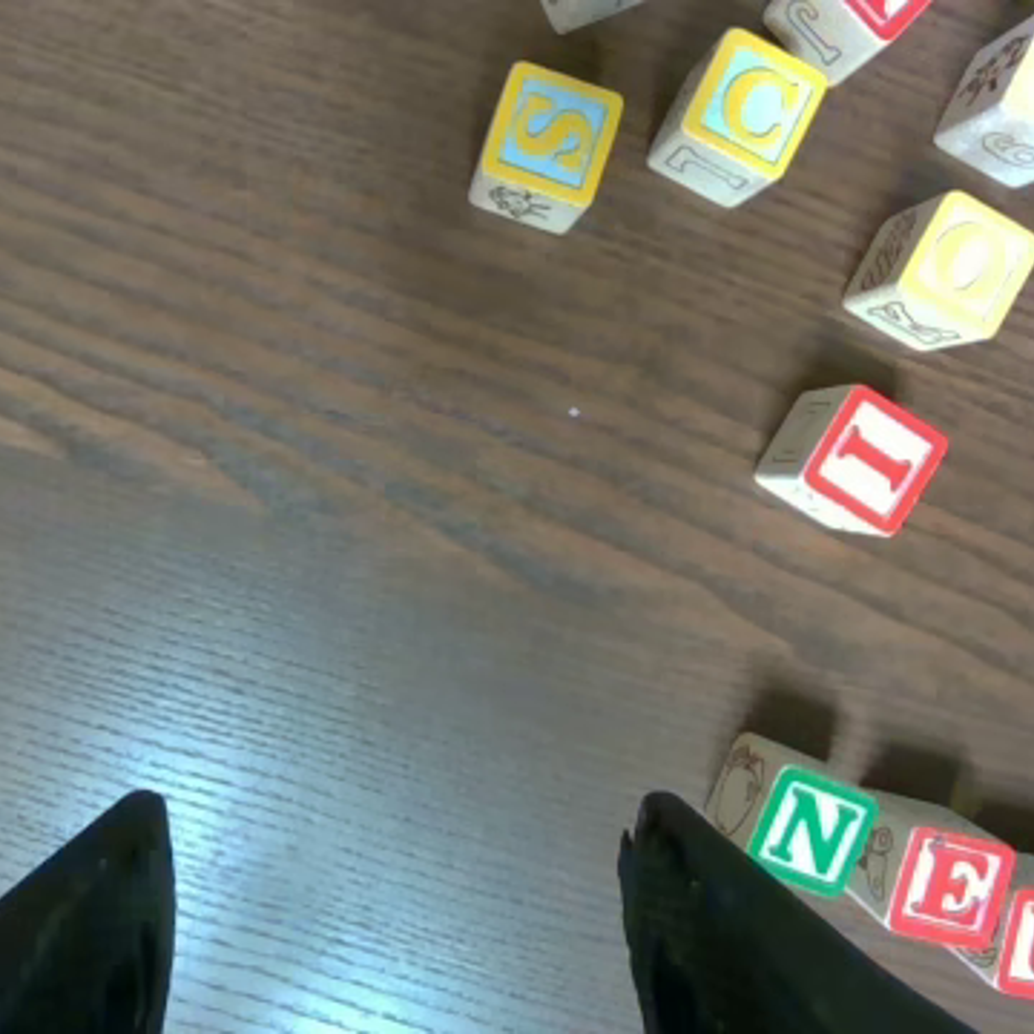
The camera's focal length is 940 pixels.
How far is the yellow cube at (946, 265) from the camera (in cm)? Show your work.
Real size ≈ 4.0 cm
Endpoints: (902, 342), (981, 205)
Size in pixels = sqrt((981 - 902)^2 + (342 - 205)^2) = 158 px
Depth = focal length * real size / size in pixels = 940 * 4.0 / 158 = 23.8 cm
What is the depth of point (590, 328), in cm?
26.8
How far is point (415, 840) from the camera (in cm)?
27.6
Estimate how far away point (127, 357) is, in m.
0.264
